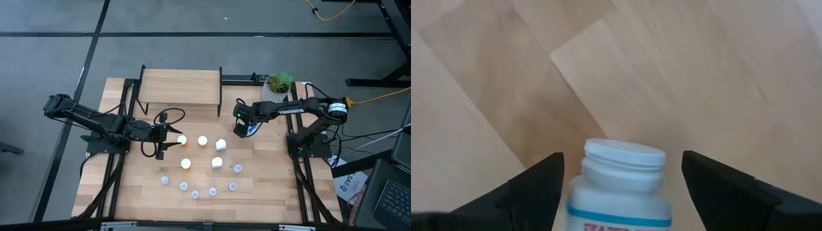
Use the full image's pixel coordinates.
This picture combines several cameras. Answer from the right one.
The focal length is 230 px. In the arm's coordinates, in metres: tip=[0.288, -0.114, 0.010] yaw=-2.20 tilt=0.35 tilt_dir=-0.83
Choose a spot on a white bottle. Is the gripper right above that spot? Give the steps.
White bottle: pixel (620, 200)
Where the gripper would land: (627, 163)
Error right in the picture ≈ -0.006 m
Error up in the picture ≈ -0.013 m
Picture right, in the arm's axes = (cos(yaw), sin(yaw)) = (cos(-2.20), sin(-2.20)) = (-0.589, -0.808)
Picture up, in the arm's axes = (-sin(yaw), cos(yaw)) = (0.808, -0.589)
Move = error right · picture right + error up · picture up = -0.006 · (-0.589, -0.808) + (-0.013) · (0.808, -0.589) = (-0.007, 0.013) m
Goal = tip + move = (0.288, -0.114) + (-0.007, 0.013) = (0.281, -0.101) m
Length of the move = √((-0.007)² + 0.013²) = 0.015 m
Lined up (within 0.02 m)? 0.015 < 0.02, so yes
